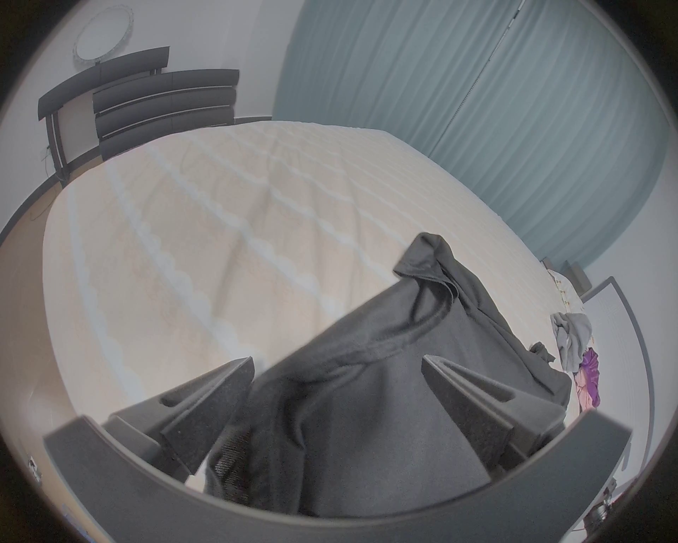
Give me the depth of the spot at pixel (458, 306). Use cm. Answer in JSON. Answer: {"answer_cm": 20.4}
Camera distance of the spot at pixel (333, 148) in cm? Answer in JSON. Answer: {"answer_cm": 39.4}
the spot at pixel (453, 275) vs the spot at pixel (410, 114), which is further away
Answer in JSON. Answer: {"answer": "spot at pixel (410, 114)"}
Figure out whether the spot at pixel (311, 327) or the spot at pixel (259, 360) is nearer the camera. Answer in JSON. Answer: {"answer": "spot at pixel (259, 360)"}
